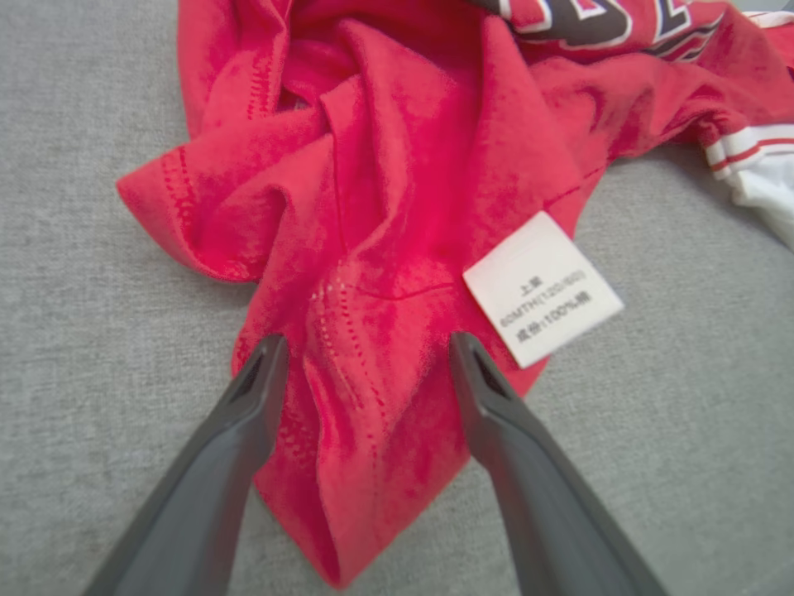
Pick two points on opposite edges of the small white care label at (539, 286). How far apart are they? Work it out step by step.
Physical span ≈ 3.0 cm
Endpoints: (507, 238), (574, 339)
Span in pixels = sqrt((574 - 507)^2 + (339 - 238)^2) = 121 px
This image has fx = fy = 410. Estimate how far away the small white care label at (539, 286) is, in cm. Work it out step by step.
Distance from the camera = focal length * physical span / span in pixels = 410 * 3.0 / 121 = 10.2 cm
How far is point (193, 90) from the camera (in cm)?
11.7
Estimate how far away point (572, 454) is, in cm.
12.1
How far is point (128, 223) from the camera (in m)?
0.112
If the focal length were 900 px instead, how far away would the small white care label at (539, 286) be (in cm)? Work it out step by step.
Distance from the camera = focal length * physical span / span in pixels = 900 * 3.0 / 121 = 22.3 cm
